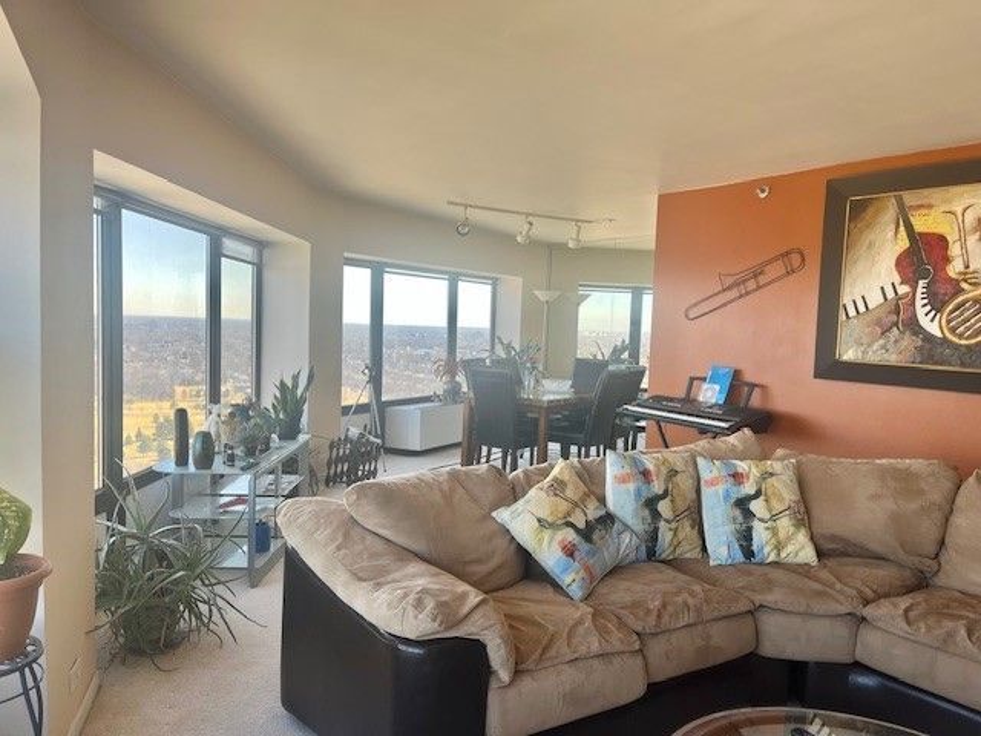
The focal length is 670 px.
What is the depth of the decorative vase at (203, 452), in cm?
337.1
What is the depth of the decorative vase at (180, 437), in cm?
337.5
